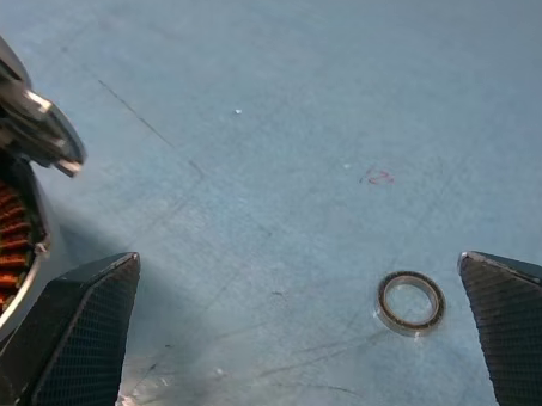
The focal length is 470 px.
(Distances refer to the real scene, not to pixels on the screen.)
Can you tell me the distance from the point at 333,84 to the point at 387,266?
0.329 ft

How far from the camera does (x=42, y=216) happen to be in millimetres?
127

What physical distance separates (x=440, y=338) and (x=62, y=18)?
0.241m

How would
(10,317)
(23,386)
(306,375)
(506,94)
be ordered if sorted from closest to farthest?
(23,386) < (10,317) < (306,375) < (506,94)

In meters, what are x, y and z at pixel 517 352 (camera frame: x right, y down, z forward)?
(0.043, 0.026, 0.083)

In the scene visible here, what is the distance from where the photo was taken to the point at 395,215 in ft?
0.560

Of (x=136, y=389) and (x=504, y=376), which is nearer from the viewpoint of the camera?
(x=504, y=376)

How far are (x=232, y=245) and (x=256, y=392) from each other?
0.164 feet

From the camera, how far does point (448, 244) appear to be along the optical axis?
0.163m

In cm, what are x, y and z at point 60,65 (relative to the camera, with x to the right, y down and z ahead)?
(-10.2, -6.7, 22.4)

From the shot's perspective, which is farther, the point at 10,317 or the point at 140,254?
the point at 140,254

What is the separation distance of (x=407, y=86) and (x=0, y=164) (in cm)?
17.2

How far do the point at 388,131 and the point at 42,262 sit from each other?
0.469ft

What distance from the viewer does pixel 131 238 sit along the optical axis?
0.160m

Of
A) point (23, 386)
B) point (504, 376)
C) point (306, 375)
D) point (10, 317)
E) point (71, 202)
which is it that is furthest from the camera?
point (71, 202)

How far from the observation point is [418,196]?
177 mm

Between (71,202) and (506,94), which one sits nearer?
(71,202)

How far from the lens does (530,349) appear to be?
79 mm

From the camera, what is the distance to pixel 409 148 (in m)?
0.194

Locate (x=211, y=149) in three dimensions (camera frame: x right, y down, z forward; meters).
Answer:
(-0.024, -0.021, 0.190)

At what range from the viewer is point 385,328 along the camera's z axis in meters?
0.142

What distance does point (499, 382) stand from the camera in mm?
89

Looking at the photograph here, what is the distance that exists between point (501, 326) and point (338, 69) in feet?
0.540
